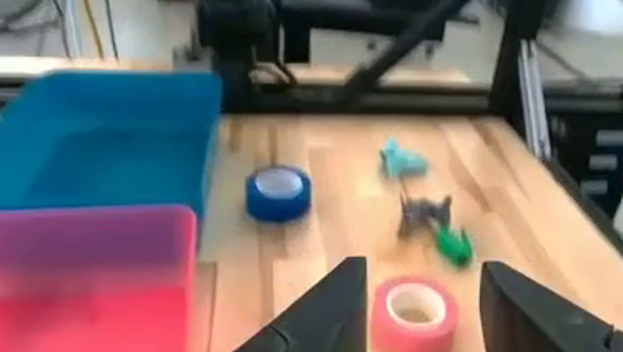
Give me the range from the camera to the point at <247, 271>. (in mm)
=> I'd say 441 mm.
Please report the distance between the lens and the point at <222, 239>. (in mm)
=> It's 476 mm away.
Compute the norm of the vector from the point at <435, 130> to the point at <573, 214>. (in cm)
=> They're about 20.8 cm apart.
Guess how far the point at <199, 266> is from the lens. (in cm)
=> Somewhere near 44.6 cm.
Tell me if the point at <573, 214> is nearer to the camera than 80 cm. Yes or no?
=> Yes
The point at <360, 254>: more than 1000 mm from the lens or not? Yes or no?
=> No
